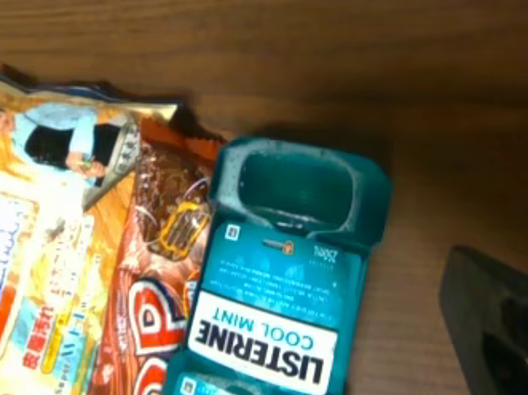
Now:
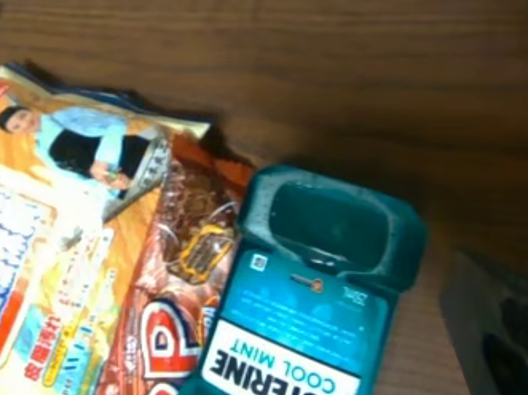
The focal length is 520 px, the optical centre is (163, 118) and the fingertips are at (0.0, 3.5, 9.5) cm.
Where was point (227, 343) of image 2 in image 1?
[209, 312]
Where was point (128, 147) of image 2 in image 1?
[100, 136]
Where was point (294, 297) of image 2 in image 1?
[267, 261]
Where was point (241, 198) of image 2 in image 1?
[212, 172]
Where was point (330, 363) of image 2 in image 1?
[307, 321]
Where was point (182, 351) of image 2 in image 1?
[169, 325]
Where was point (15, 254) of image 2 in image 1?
[3, 250]
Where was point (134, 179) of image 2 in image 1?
[109, 165]
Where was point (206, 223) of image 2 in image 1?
[182, 201]
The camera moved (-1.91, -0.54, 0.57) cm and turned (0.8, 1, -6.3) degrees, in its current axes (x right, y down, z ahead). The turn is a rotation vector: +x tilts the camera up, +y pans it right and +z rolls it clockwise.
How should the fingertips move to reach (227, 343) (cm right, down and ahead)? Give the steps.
In image 1: (209, 312)
Lens distortion: small
Without the rotation = (209, 312) rotated by (-0.8, -1, 6.3) degrees = (178, 323)
Disparity in x = 178 - 227 = -49 px
Pixels from centre = 178 - 163 = 15 px
Depth = (focal length · move right - pixels from centre · move ahead) / disparity = (520 · (-1.91) - 15 · 0.57) / (-49) = (-993.2 - 8.55) / (-49) = -1001.75 / (-49) = 20.4 cm
Right of the camera = (x - centre x) · depth / focal length = (227 - 163) · 20.4 / 520 = 2.5 cm
Down from the camera = (y - centre y) · depth / focal length = (343 - 118) · 20.4 / 520 = 8.8 cm
From the fingertips = (right, down, depth) - fingertips = (2.5, 8.8, 20.4) - (0.0, 3.5, 9.5) = (2.5, 5.3, 10.9) cm
Is that point where the fingertips would close? no
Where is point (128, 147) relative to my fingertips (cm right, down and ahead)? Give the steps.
In image 1: (100, 136)
Lens distortion: small
Without the rotation = (100, 136) rotated by (-0.8, -1, 6.3) degrees = (89, 136)
Disparity in x = 89 - 128 = -39 px
Pixels from centre = 89 - 163 = -74 px
Depth = (focal length · move right - pixels from centre · move ahead) / disparity = (520 · (-1.91) - (-74) · 0.57) / (-39) = (-993.2 - (-42.18)) / (-39) = -951.02 / (-39) = 24.4 cm
Right of the camera = (x - centre x) · depth / focal length = (128 - 163) · 24.4 / 520 = -1.6 cm
Down from the camera = (y - centre y) · depth / focal length = (147 - 118) · 24.4 / 520 = 1.4 cm
From the fingertips = (right, down, depth) - fingertips = (-1.6, 1.4, 24.4) - (0.0, 3.5, 9.5) = (-1.6, -2.1, 14.9) cm
Is that point where the fingertips would close? no
